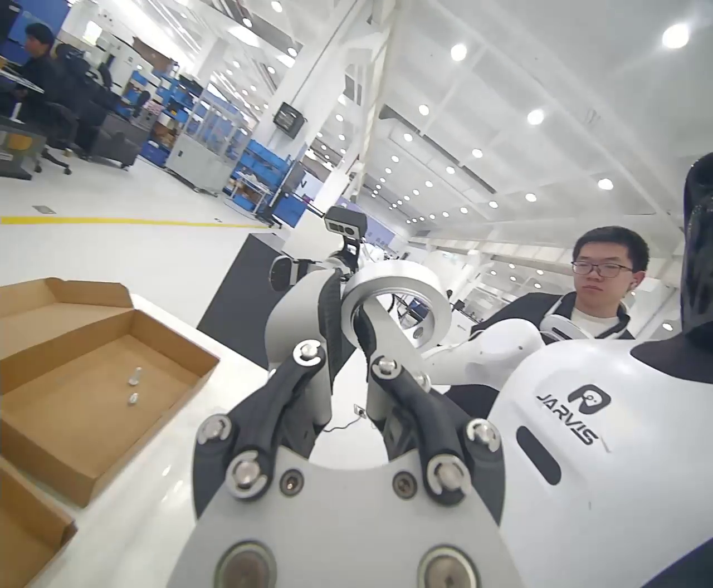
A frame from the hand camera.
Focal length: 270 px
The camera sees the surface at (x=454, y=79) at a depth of 180.5 inches.
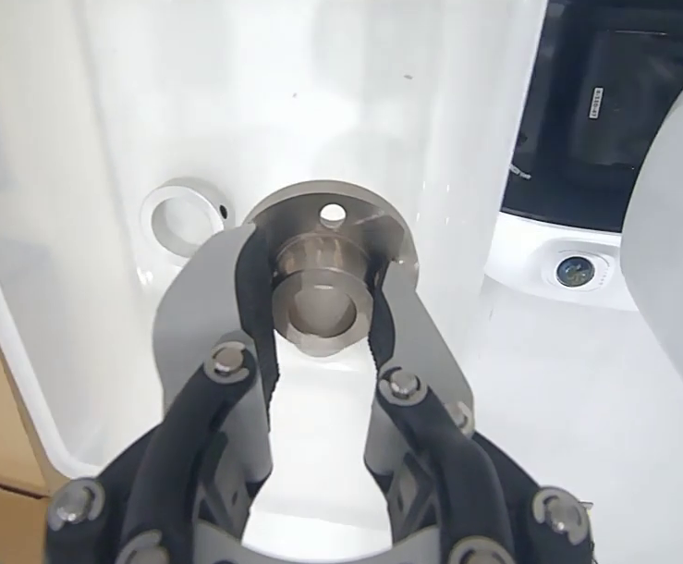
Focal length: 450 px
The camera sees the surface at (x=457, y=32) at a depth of 7.5 inches.
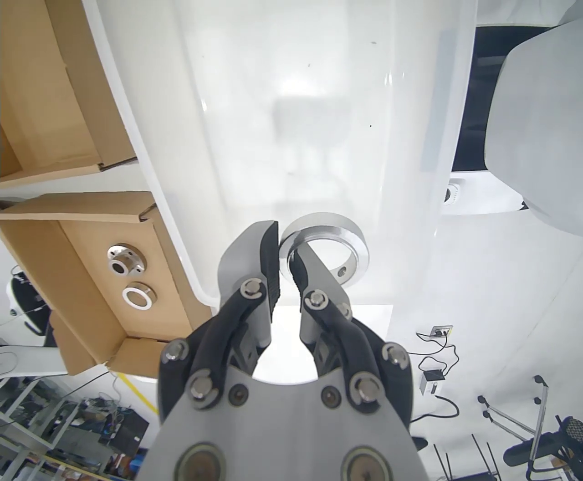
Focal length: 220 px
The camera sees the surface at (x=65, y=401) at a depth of 116.0 inches.
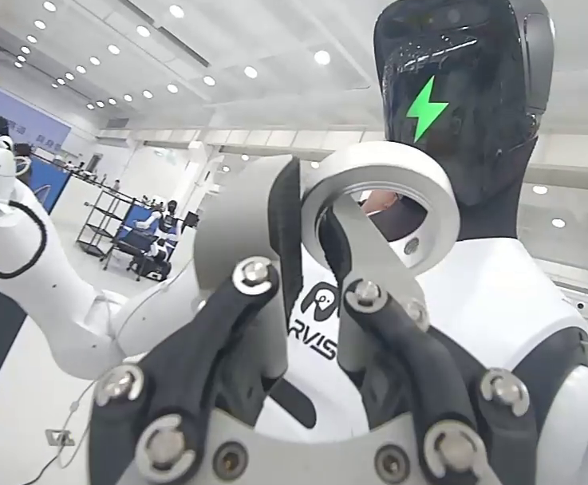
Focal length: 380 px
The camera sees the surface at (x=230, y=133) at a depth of 329.2 inches.
